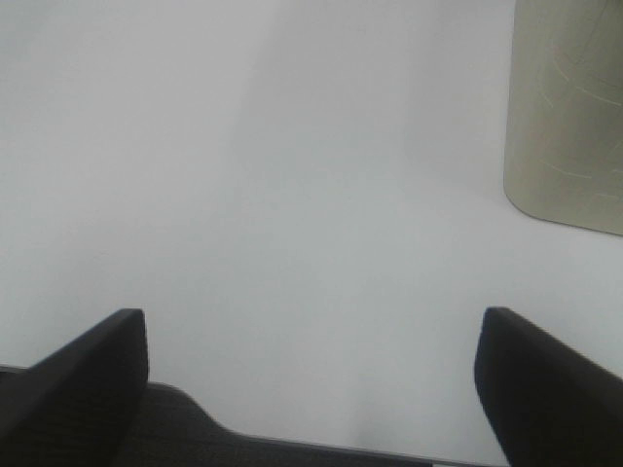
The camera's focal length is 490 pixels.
[request] Estimate the camera's range to point [357, 380]. Report lengths in centimetres. Answer in JSON.
[reply] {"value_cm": 32.5}
[request] Which is nearest the camera out of point [503, 445] and point [485, 150]? Answer in JSON.
[reply] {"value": "point [503, 445]"}
[request] Which has more distance from the camera: point [313, 78] or point [408, 188]? Answer in JSON.
[reply] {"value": "point [313, 78]"}
[request] Distance, point [313, 78] to point [485, 150]? Report lengths in centimetres. Answer in JSON.
[reply] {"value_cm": 18.0}
[request] So how far away from us is point [172, 108] in this picture? Report lengths in centimetres. Answer in JSON.
[reply] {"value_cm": 46.6}
